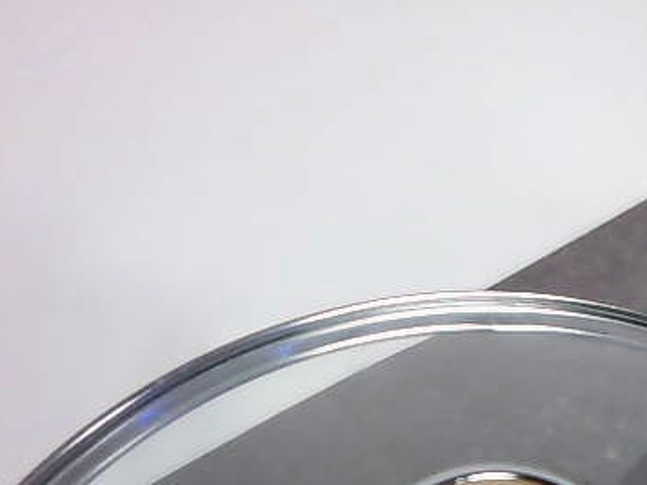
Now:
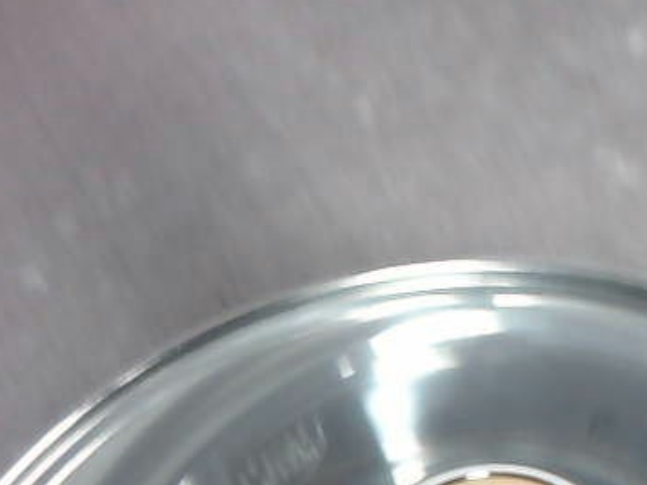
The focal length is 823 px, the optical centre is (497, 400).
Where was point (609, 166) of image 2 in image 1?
out of view
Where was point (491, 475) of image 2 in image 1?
moved
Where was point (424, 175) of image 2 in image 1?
out of view
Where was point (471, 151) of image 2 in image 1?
out of view
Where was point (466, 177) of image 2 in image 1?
out of view
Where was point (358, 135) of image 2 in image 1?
out of view
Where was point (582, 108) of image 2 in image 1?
out of view
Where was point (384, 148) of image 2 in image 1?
out of view
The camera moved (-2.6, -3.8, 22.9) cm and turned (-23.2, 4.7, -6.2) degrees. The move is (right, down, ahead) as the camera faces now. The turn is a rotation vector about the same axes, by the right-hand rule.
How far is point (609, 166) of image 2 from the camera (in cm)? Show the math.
Match in image 1: out of view, so can't triangulate
Depth by eye ≈ 43.6 cm
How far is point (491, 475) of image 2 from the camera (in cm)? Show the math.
Match in image 1: it moved, so can't triangulate
Depth by eye ≈ 11.6 cm
